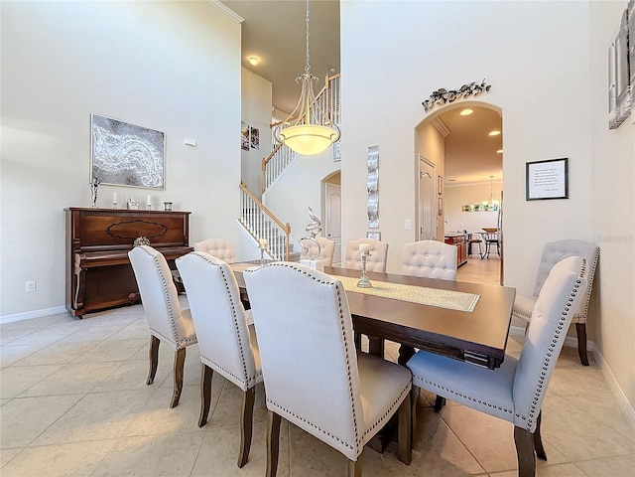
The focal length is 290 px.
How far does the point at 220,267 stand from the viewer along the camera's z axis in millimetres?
1289

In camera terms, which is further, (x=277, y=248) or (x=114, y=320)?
(x=277, y=248)

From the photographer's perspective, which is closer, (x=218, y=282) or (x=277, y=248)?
(x=218, y=282)

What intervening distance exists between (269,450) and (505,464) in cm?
110

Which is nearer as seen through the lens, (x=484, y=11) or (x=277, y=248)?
(x=484, y=11)

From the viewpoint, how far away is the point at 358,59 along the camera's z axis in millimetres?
4055

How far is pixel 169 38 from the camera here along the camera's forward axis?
470 centimetres

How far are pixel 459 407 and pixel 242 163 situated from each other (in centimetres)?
692

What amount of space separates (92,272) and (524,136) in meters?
5.18

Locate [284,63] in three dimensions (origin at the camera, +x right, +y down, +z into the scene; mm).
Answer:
(-828, -4363, 7105)

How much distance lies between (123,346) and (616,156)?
4.24 m

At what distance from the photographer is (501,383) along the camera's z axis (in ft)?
4.01

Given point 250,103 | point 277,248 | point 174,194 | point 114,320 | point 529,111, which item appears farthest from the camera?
point 250,103

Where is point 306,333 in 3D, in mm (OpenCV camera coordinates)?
(-39, 326, 980)

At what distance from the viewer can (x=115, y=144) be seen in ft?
13.3

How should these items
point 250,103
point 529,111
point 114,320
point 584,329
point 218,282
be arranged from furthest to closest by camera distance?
1. point 250,103
2. point 114,320
3. point 529,111
4. point 584,329
5. point 218,282

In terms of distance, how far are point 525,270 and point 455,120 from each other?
2780 mm

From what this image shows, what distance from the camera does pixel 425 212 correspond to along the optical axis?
13.2 ft

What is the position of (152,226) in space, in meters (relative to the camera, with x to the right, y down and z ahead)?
(-2.39, -0.18, 4.13)

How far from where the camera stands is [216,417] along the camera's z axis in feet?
5.51

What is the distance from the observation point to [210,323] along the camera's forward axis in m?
1.44

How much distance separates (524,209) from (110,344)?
4.24 meters

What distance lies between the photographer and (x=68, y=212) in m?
3.56
